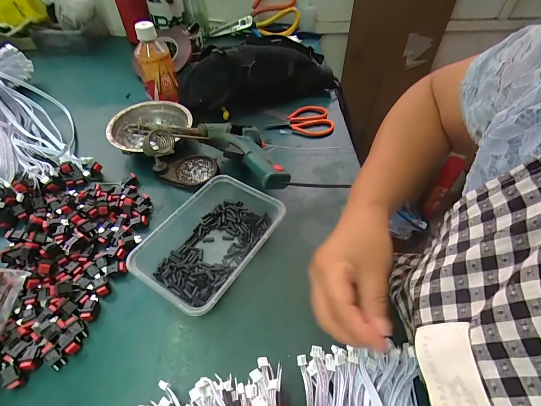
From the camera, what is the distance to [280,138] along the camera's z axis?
0.497 metres

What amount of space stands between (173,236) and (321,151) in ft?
0.839

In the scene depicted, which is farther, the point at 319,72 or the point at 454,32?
the point at 454,32

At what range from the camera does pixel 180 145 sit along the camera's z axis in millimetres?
463

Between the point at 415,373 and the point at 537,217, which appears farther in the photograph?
the point at 415,373

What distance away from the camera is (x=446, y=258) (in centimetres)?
21.7

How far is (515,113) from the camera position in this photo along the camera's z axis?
0.206 meters

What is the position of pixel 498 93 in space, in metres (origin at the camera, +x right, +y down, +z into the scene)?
(0.181, -0.087, 0.237)

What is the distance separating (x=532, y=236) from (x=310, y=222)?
24.3 centimetres

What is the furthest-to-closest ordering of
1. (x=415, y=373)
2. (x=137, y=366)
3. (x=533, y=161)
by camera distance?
(x=137, y=366)
(x=415, y=373)
(x=533, y=161)

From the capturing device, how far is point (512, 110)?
20.9 cm

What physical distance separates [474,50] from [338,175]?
0.570 metres

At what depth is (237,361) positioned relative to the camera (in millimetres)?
293

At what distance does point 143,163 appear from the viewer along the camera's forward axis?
0.455m

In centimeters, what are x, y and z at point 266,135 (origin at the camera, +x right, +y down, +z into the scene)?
(-0.7, -11.3, 50.2)

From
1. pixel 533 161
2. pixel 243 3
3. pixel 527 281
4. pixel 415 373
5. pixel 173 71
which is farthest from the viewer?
pixel 243 3

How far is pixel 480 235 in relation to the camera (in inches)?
8.09

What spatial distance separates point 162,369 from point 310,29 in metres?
0.645

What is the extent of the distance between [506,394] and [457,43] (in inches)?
30.65

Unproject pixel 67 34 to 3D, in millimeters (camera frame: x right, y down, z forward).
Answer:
(-437, -361, 641)

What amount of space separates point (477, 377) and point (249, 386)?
174 mm

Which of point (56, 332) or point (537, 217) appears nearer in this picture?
point (537, 217)

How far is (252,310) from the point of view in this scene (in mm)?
321
